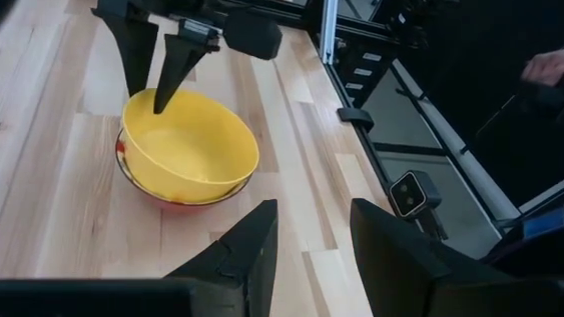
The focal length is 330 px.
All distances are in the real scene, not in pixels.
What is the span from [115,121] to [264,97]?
20.2 centimetres

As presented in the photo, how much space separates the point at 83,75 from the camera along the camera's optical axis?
387 mm

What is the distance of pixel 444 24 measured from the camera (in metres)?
2.310

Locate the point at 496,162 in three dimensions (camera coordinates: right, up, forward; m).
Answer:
(1.336, -0.025, 1.981)

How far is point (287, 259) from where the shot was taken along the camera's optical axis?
31.7 centimetres

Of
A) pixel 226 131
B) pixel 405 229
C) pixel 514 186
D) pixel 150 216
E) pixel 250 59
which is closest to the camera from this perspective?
pixel 405 229

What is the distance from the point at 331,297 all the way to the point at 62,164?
11.13 inches

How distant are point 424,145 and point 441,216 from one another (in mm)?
561

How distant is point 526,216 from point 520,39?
1027mm

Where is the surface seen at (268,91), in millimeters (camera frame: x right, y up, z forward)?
(-19, 101, 487)

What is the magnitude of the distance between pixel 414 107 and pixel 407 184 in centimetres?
222.2

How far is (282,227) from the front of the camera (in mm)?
340

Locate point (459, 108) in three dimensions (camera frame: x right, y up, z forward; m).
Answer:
(1.225, 0.346, 2.206)

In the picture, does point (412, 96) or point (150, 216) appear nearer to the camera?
point (150, 216)

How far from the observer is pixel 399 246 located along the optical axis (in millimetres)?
72

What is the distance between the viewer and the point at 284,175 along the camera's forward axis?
38.8 centimetres

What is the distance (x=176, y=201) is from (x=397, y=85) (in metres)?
2.579

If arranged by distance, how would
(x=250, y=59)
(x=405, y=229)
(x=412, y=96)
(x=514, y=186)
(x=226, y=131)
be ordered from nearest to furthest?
(x=405, y=229), (x=226, y=131), (x=250, y=59), (x=514, y=186), (x=412, y=96)

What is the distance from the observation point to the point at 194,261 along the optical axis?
0.212 feet

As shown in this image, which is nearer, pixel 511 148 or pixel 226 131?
pixel 226 131

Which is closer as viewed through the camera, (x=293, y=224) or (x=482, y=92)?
(x=293, y=224)

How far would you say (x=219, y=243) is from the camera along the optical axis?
7.3cm

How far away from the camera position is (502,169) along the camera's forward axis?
1950mm
